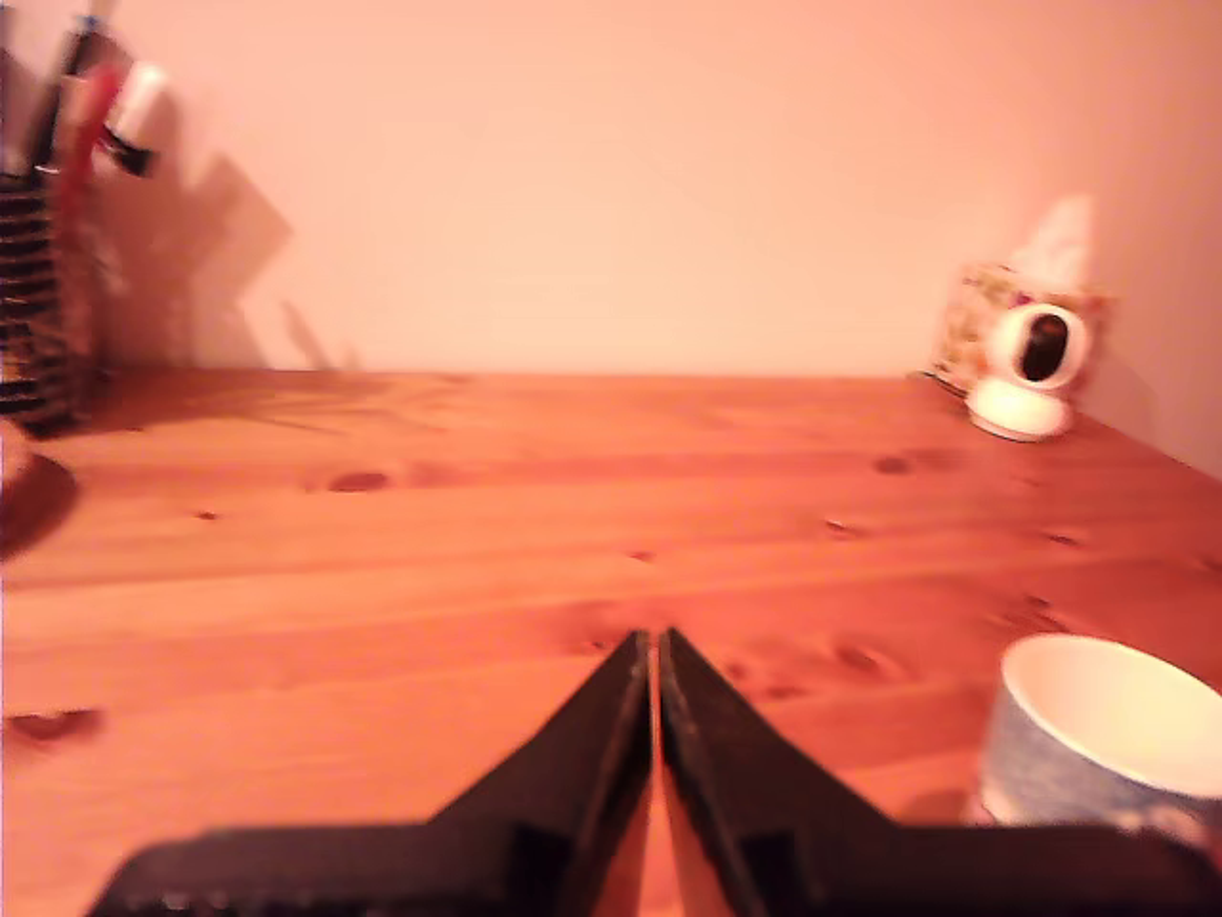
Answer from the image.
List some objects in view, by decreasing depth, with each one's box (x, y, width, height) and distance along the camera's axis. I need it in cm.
1. floral tissue box: [932, 264, 175, 130]; 85.1 cm
2. white security camera: [968, 304, 122, 137]; 76.9 cm
3. black mesh pen holder: [0, 170, 95, 266]; 56.0 cm
4. black pen: [27, 0, 84, 180]; 53.2 cm
5. white ceramic mug: [976, 634, 246, 216]; 34.7 cm

